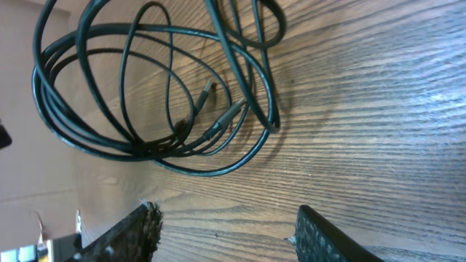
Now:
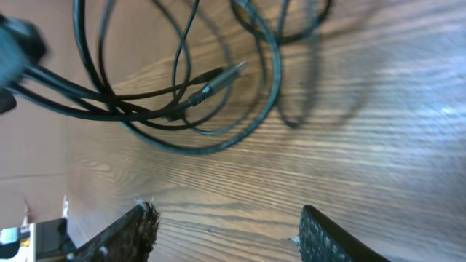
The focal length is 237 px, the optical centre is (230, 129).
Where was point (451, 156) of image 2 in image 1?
[444, 142]
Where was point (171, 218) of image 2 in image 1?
[178, 225]
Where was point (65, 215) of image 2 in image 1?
[78, 229]
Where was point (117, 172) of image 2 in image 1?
[124, 183]
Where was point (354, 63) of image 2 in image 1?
[342, 58]
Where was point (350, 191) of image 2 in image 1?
[349, 186]
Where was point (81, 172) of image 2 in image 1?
[90, 187]
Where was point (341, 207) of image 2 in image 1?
[342, 202]
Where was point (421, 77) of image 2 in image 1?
[409, 66]
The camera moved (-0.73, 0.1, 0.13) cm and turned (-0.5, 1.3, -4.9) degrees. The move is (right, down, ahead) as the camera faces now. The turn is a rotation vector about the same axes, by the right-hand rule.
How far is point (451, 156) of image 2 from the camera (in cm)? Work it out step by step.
Same point in image 1: (444, 142)
Lens distortion: small
Without the rotation = (444, 142) rotated by (0.5, -1.3, 4.9) degrees = (433, 157)
Shift in x = 433 − 451 = -18 px
Pixels from centre = 433 − 230 = 203 px
Depth = (focal length × move right − pixels from centre × move ahead) / shift = (237 × (-0.73) − 203 × 0.13) / (-18) = (-173.01 − 26.39) / (-18) = -199.4 / (-18) = 11.1 cm
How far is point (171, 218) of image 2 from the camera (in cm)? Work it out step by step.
Same point in image 1: (178, 225)
Lens distortion: small
Without the rotation = (178, 225) rotated by (0.5, -1.3, 4.9) degrees = (165, 218)
Shift in x = 165 − 171 = -6 px, too small to triangulate
Estimated depth ≈ 29.6 cm
